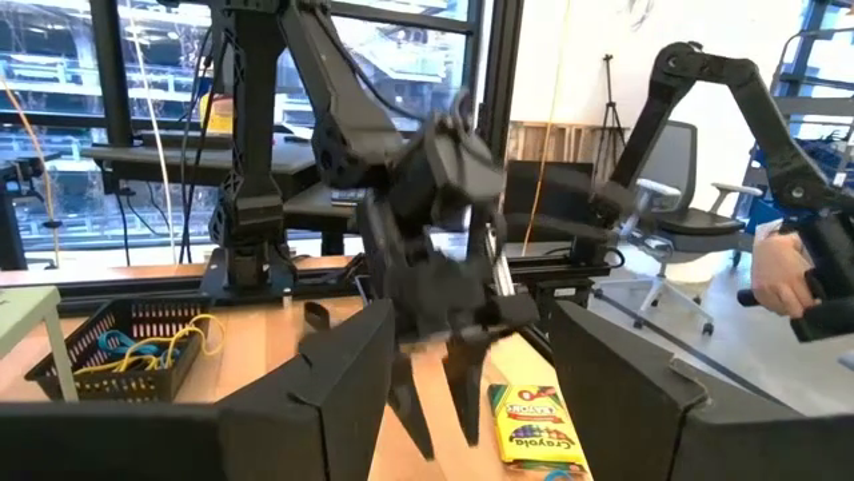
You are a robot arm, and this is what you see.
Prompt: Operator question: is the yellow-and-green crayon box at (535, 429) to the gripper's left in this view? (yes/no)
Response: No.

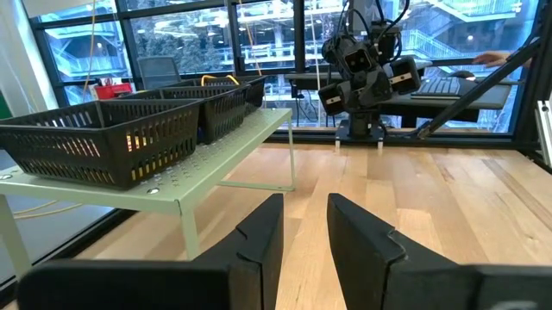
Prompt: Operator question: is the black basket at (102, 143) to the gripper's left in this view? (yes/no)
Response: Yes.

